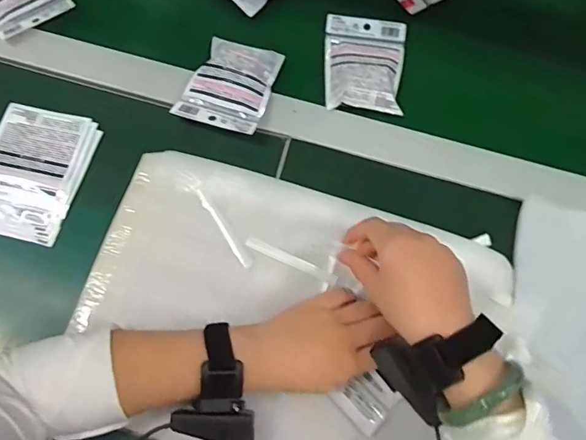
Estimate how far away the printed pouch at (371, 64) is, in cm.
58.2
